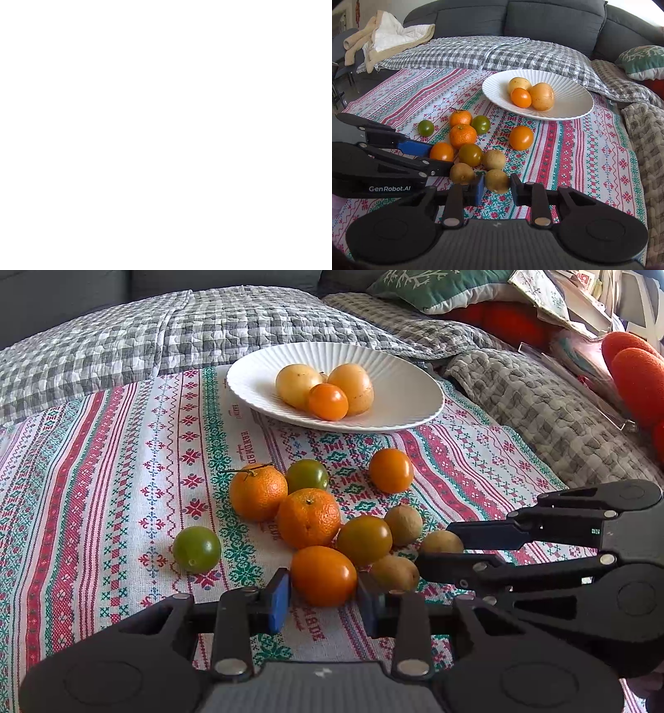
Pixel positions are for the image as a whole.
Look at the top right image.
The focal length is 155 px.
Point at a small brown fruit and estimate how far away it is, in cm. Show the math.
Location: (497, 181)
Endpoints: (497, 168), (497, 194)
Apparent size = 194 - 168 = 26 px
Actual size: about 2.4 cm
Depth = focal length * actual size / apparent size = 155 * 2.4 / 26 = 14.3 cm
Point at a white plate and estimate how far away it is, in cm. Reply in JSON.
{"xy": [574, 99], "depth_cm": 26.6}
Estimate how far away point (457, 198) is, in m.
0.077
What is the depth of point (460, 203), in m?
0.072
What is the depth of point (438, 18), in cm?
87.5
